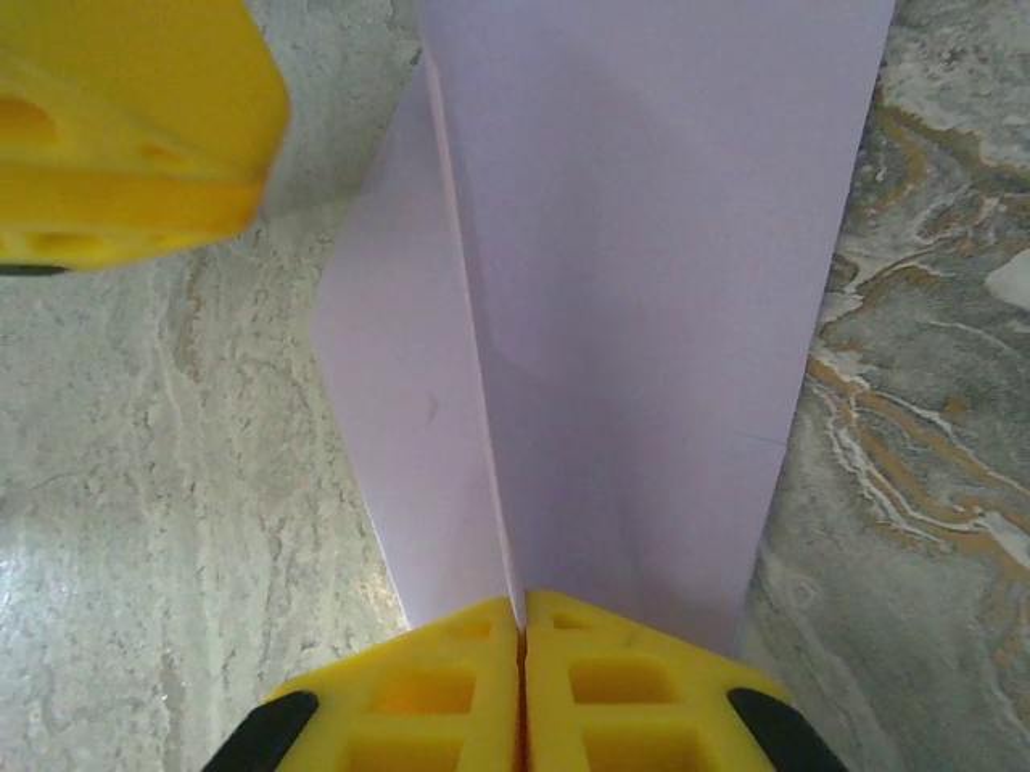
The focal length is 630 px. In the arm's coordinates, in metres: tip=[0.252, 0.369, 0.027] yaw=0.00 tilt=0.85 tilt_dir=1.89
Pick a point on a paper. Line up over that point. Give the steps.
Paper: at (644, 290)
Going straight down, the gripper lands at: (542, 623)
Offset right in the image: about 0.022 m
Offset up in the image: about 0.055 m
Image right, in the arm's axes = (cos(yaw), sin(yaw)) = (cos(0.00), sin(0.00)) = (1.000, 0.000)
Image up, in the arm's axes = (-sin(yaw), cos(yaw)) = (0.000, 1.000)
Move = offset right * image right + offset up * image up = 0.022 * (1.000, 0.000) + 0.055 * (0.000, 1.000) = (0.022, 0.055) m
New position = tip + move = (0.252, 0.369) + (0.022, 0.055) = (0.274, 0.424) m
Length of the move = sqrt(0.022^2 + 0.055^2) = 0.059 m
Lined up already (within 0.02 m)? 0.059 >= 0.02, so no
